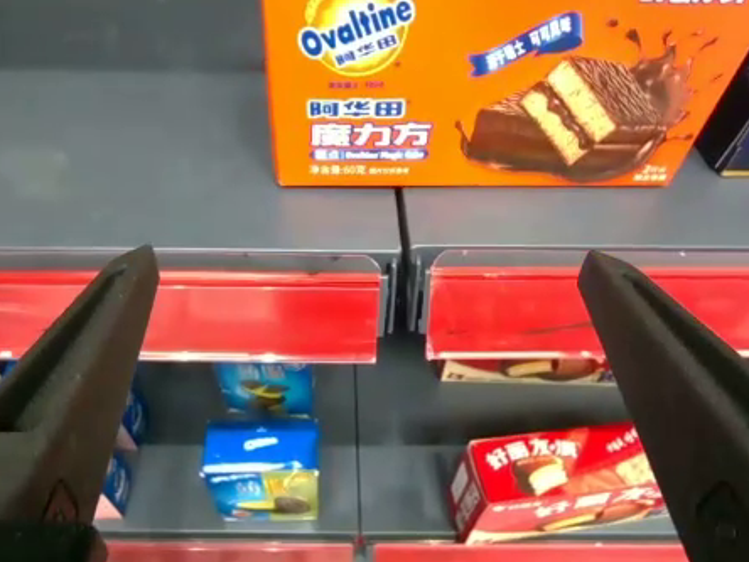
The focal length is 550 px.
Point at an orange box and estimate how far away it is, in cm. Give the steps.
Location: (476, 81)
Endpoints: (269, 82), (727, 82)
Apparent span = 727 - 269 = 458 px
Physical span: about 16.9 cm
Distance = focal length * physical span / apparent span = 550 * 16.9 / 458 = 20.3 cm
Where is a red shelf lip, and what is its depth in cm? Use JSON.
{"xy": [231, 316], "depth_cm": 22.0}
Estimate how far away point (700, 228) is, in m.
0.226
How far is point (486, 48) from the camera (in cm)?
19.2
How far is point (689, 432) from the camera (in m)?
0.087
